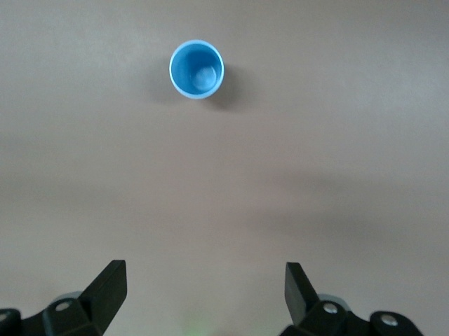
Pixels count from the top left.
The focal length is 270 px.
(1) gripper-frame offset to the cup?
Solution: Left: 37 millimetres, then up: 204 millimetres, then forward: 342 millimetres.
